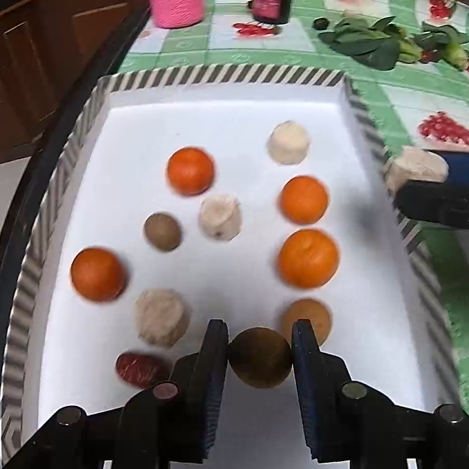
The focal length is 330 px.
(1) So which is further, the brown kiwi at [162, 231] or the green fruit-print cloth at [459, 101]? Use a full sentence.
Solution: Looking at the brown kiwi at [162, 231] and the green fruit-print cloth at [459, 101], the one further back is the green fruit-print cloth.
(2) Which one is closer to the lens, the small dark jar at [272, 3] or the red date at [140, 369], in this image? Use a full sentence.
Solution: Of the red date at [140, 369] and the small dark jar at [272, 3], the one nearer the lens is the red date.
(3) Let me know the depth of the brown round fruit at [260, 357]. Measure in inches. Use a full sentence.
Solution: From the lens, the brown round fruit at [260, 357] is about 4.5 in away.
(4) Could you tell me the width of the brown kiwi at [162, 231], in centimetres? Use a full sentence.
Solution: In reality, the brown kiwi at [162, 231] is 2.1 cm wide.
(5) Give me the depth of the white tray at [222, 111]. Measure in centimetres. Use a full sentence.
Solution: The estimated depth of the white tray at [222, 111] from the camera is 26.5 cm.
